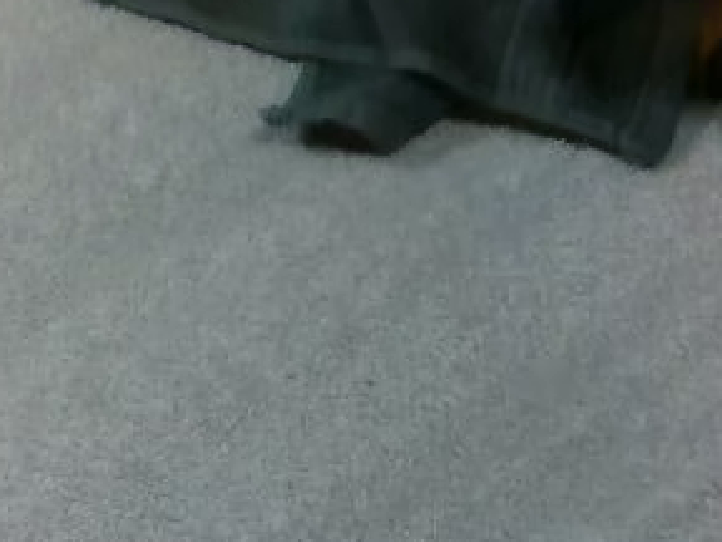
**Is pixel (710, 56) more distant from the camera than 30 cm? Write 1 for yes and 0 for no.**
1

**Let me know the depth of pixel (460, 234). [centimeters] Use a full sentence.**
Along the camera's viewing axis, pixel (460, 234) is 54.0 cm out.

**Length of the straight line joining pixel (460, 234) and pixel (244, 324), in centimeters? Use a full sentence.**
Pixel (460, 234) and pixel (244, 324) sit about 8.5 cm from each other.

**Tell me how far into the scene pixel (577, 104) sits, measured from the camera. [centimeters] Use a full sentence.**
Seen from the camera, pixel (577, 104) lies at a depth of 56.8 cm.

**Looking at this photo, what's the depth of pixel (244, 324), in centimeters? Use a full sentence.**
The z-distance from the camera to pixel (244, 324) is 51.1 cm.

**I'd like the distance from the camera to pixel (76, 171). [centimeters] Use a full sentence.**
Pixel (76, 171) lies at roughly 56.3 cm from the camera.

**I want to know how far pixel (159, 204) is from the camera. [centimeters] Use a full sentence.**
From the lens, pixel (159, 204) is about 55.1 cm away.

**What's the camera's distance to pixel (154, 242), in centimeters? Use a full sentence.**
The scene depth at pixel (154, 242) is 53.8 cm.

